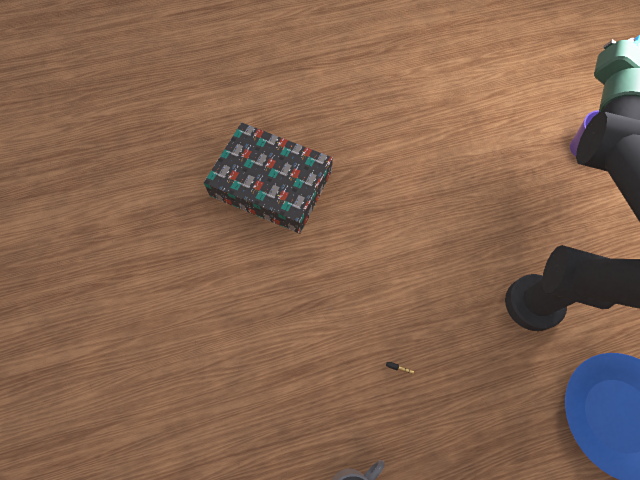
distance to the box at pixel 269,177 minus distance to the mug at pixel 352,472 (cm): 20
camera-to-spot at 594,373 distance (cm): 80
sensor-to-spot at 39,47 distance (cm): 109
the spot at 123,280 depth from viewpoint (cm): 87
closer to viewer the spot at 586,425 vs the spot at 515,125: spot at 586,425
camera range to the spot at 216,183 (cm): 89
